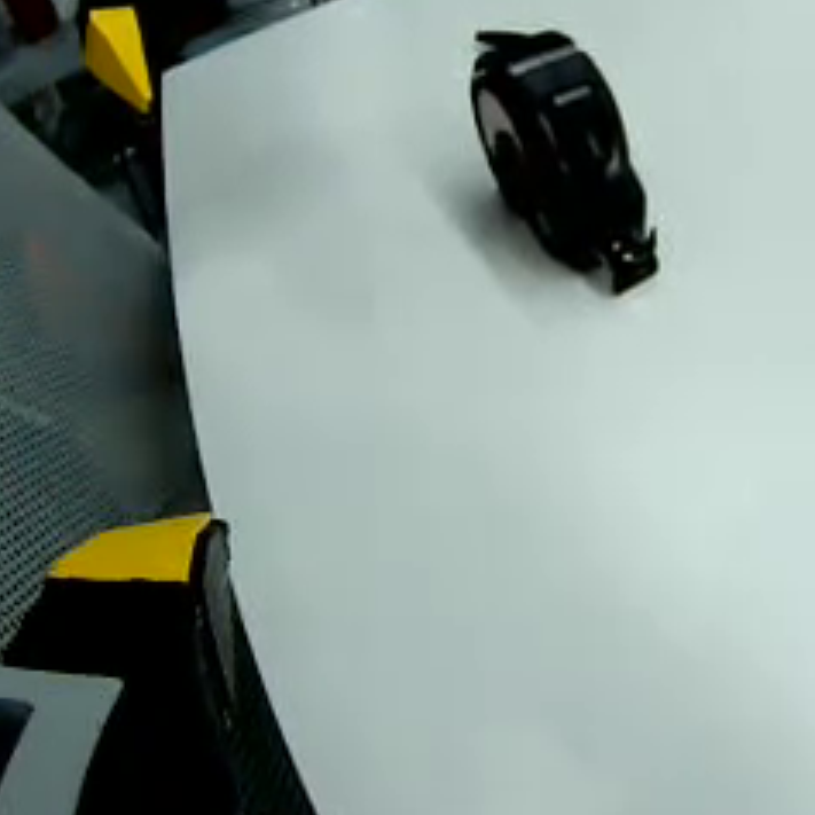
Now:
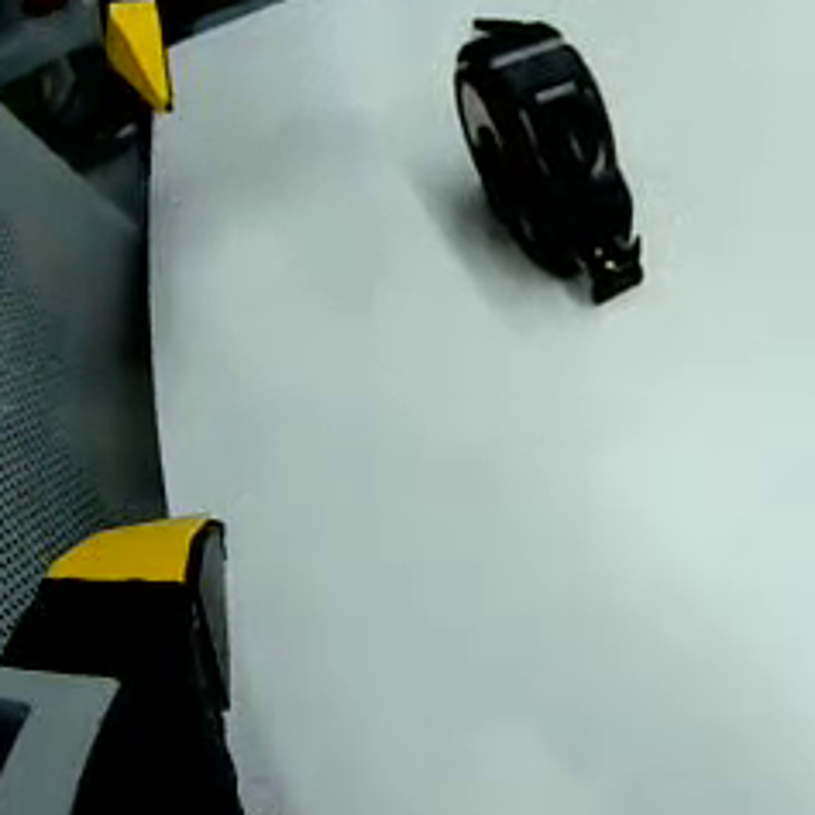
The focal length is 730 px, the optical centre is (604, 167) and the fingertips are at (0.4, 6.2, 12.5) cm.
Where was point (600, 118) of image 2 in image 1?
[613, 119]
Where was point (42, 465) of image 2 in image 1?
[86, 474]
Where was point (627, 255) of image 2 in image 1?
[643, 248]
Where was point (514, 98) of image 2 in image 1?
[533, 102]
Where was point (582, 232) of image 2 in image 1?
[599, 227]
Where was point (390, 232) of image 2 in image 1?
[405, 234]
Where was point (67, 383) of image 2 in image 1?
[101, 392]
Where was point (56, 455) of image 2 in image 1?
[96, 462]
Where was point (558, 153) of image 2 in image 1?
[577, 152]
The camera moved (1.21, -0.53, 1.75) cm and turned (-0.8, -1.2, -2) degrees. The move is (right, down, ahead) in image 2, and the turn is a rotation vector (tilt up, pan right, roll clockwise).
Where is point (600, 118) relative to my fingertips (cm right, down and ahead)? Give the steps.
Same point in image 1: (613, 119)
Lens distortion: small
Without the rotation = (613, 119) rotated by (0.8, 1.2, 2) degrees = (630, 109)
Disparity in x = 630 − 600 = 30 px
Pixels from centre = 630 − 604 = 26 px
Depth = (focal length × move right − pixels from centre × move ahead) ÷ disparity = (730 × 1.21 − 26 × 1.75) ÷ 30 = (883.3 − 45.5) ÷ 30 = 837.8 ÷ 30 = 27.9 cm
Right of the camera = (x − centre x) × depth ÷ focal length = (600 − 604) × 27.9 ÷ 730 = -0.2 cm
Down from the camera = (y − centre y) × depth ÷ focal length = (118 − 167) × 27.9 ÷ 730 = -1.9 cm
Offset = (right, down, depth) − fingertips = (-0.2, -1.9, 27.9) − (0.4, 6.2, 12.5) = (-0.6, -8.1, 15.4) cm
Would closing now pinch that exact spot? no
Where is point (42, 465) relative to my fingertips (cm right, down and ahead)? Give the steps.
Same point in image 1: (86, 474)
Lens distortion: too large to triangulate
Depth ≈ 20.5 cm
Right of the camera ≈ -22.0 cm
Down from the camera ≈ 11.7 cm
Offset = (right, down, depth) − fingertips = (-22.0, 11.7, 20.5) − (0.4, 6.2, 12.5) = (-22.4, 5.5, 8.0) cm
Would closing now pinch that exact spot? no
